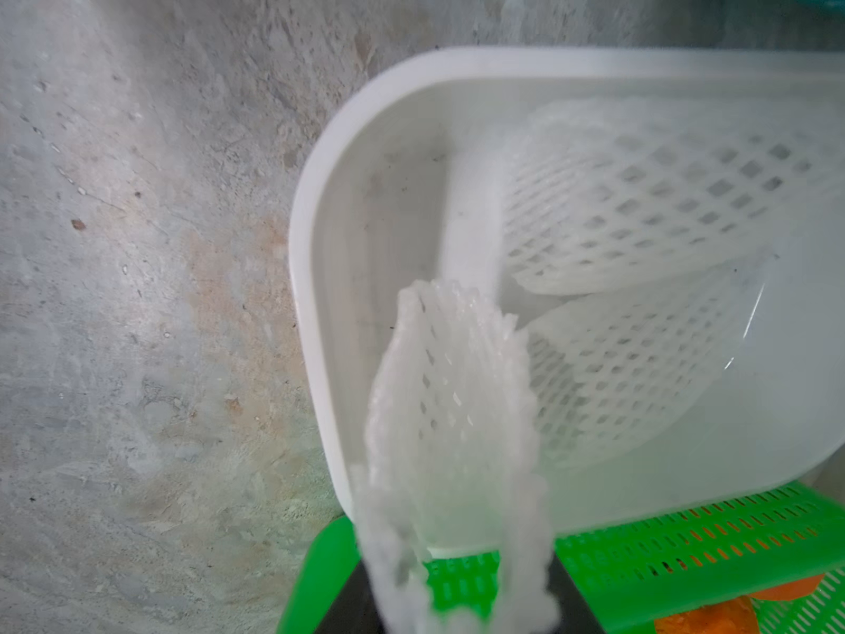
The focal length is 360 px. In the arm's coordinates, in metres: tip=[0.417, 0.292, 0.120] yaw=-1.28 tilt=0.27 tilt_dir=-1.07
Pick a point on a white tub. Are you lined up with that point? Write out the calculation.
White tub: pixel (313, 275)
Spot straight below the gripper: (405, 359)
Error right in the picture ≈ -0.031 m
Error up in the picture ≈ 0.059 m
Picture right, in the arm's axes = (cos(yaw), sin(yaw)) = (cos(-1.28), sin(-1.28)) = (0.287, -0.958)
Picture up, in the arm's axes = (-sin(yaw), cos(yaw)) = (0.958, 0.287)
Move = error right × picture right + error up × picture up = -0.031 × (0.287, -0.958) + 0.059 × (0.958, 0.287) = (0.048, 0.047) m
Target = tip + move = (0.417, 0.292) + (0.048, 0.047) = (0.465, 0.339) m
Distance to move = √(0.048² + 0.047²) = 0.067 m
Lined up (within 0.02 m)? 0.067 ≥ 0.02, so no
